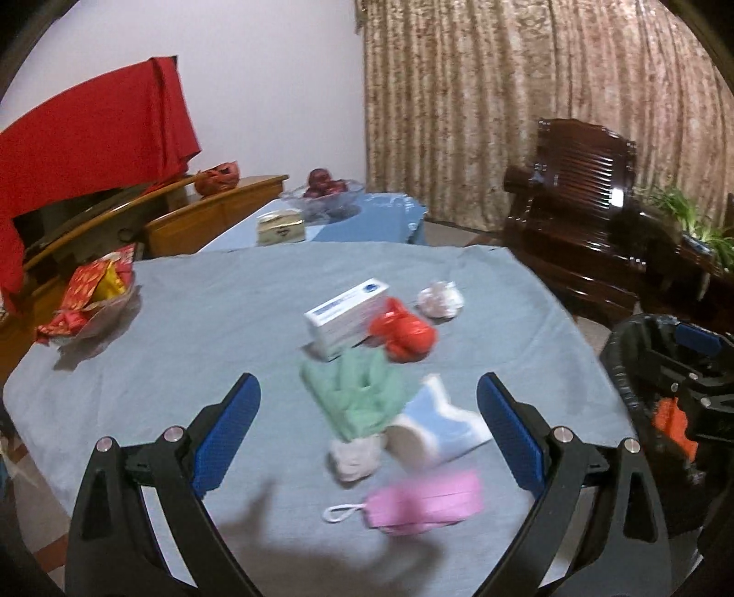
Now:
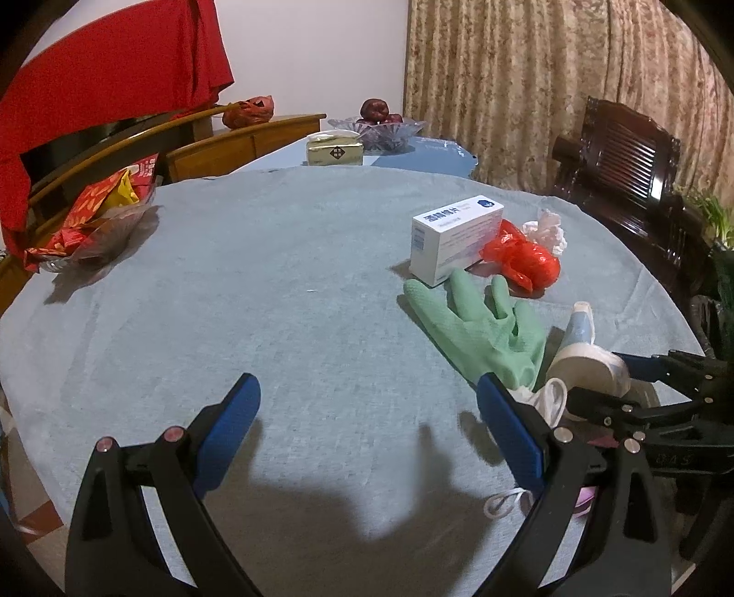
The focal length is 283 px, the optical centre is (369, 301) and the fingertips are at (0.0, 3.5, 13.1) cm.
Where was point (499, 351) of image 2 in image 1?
[351, 413]
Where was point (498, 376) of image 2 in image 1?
[349, 430]
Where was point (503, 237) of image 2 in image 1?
[386, 314]
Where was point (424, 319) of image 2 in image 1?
[314, 389]
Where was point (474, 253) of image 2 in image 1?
[362, 330]
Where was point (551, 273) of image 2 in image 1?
[424, 340]
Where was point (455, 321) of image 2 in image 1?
[327, 392]
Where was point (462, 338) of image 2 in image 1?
[331, 404]
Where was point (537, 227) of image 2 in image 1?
[432, 293]
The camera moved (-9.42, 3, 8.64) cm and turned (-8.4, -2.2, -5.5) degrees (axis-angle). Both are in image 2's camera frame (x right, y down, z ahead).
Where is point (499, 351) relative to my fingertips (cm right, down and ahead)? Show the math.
In image 1: (351, 413)
Lens distortion: too large to triangulate
Depth by eye ≈ 15.7 cm
Right of the camera ≈ 7.9 cm
Down from the camera ≈ 3.0 cm
From the fingertips = (right, down, depth) - fingertips = (7.9, 3.0, 15.7) - (0.0, 3.5, 13.1) = (7.9, -0.5, 2.6) cm
Between the fingers? no
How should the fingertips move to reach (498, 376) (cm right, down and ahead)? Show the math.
In image 1: (349, 430)
Lens distortion: too large to triangulate
Depth by eye ≈ 15.3 cm
Right of the camera ≈ 7.8 cm
Down from the camera ≈ 4.5 cm
From the fingertips = (right, down, depth) - fingertips = (7.8, 4.5, 15.3) - (0.0, 3.5, 13.1) = (7.8, 1.0, 2.2) cm
Between the fingers? no
